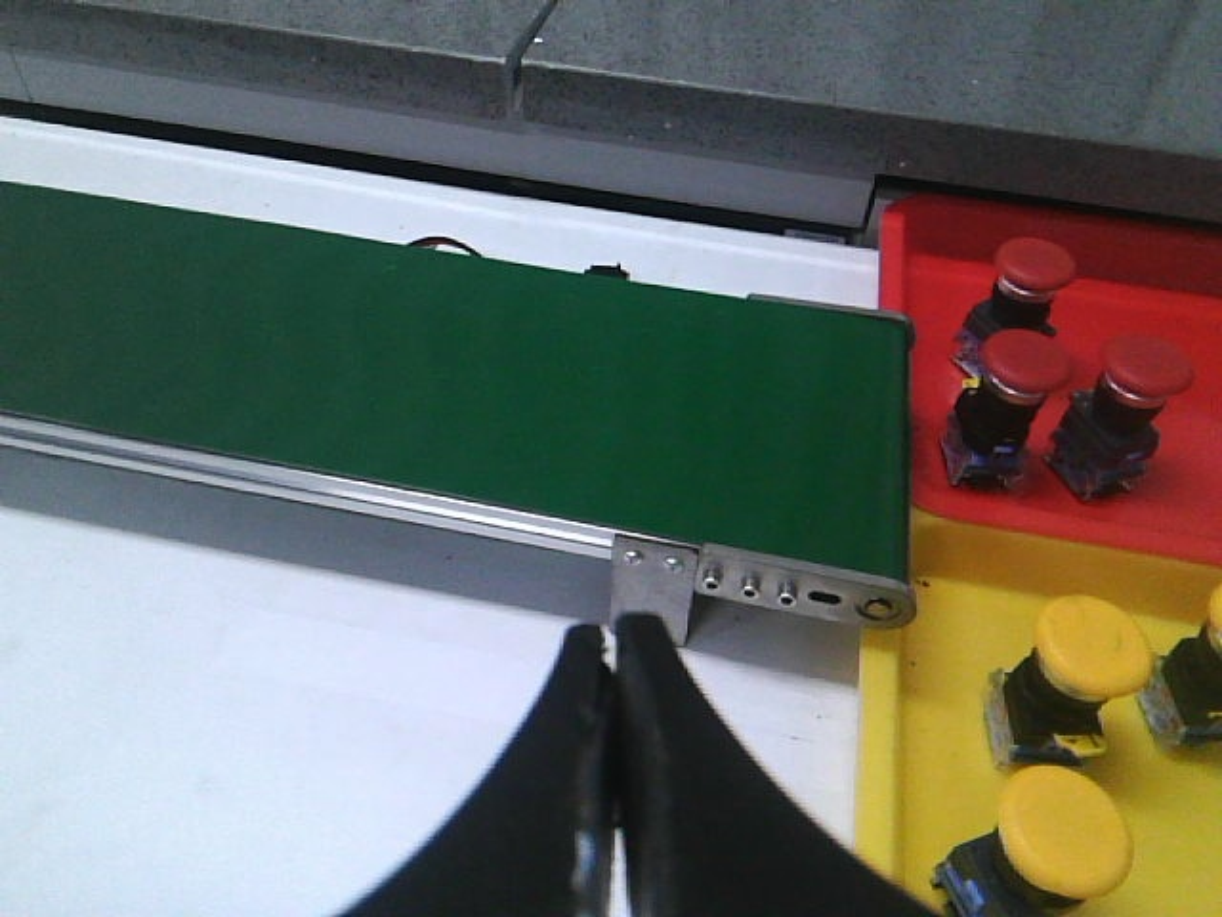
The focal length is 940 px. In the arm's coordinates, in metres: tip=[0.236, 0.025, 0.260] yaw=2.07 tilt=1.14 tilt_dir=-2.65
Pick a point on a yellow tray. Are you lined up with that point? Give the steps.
Yellow tray: pixel (917, 763)
Where the gripper would land, going straight down: below the image
Gap right in the image ≈ 0.115 m
Gap up in the image ≈ 0.108 m
Image right, in the arm's axes = (cos(yaw), sin(yaw)) = (cos(2.07), sin(2.07)) = (-0.479, 0.878)
Image up, in the arm's axes = (-sin(yaw), cos(yaw)) = (-0.878, -0.479)
Move = gap right × image right + gap up × image up = 0.115 × (-0.479, 0.878) + 0.108 × (-0.878, -0.479) = (-0.150, 0.049) m
New position = tip + move = (0.236, 0.025) + (-0.150, 0.049) = (0.086, 0.074) m
Length of the move = √((-0.150)² + 0.049²) = 0.158 m
Lined up (within 0.02 m)? 0.158 ≥ 0.02, so no
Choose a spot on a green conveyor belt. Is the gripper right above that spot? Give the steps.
Green conveyor belt: pixel (440, 375)
Where the gripper would land, going straight down: below the image
Gap right in the image ≈ -0.076 m
Gap up in the image ≈ 0.249 m
Image right, in the arm's axes = (cos(yaw), sin(yaw)) = (cos(2.07), sin(2.07)) = (-0.479, 0.878)
Image up, in the arm's axes = (-sin(yaw), cos(yaw)) = (-0.878, -0.479)
Move = gap right × image right + gap up × image up = -0.076 × (-0.479, 0.878) + 0.249 × (-0.878, -0.479) = (-0.182, -0.186) m
New position = tip + move = (0.236, 0.025) + (-0.182, -0.186) = (0.054, -0.161) m
Length of the move = √((-0.182)² + (-0.186)²) = 0.260 m
Lined up (within 0.02 m)? 0.260 ≥ 0.02, so no
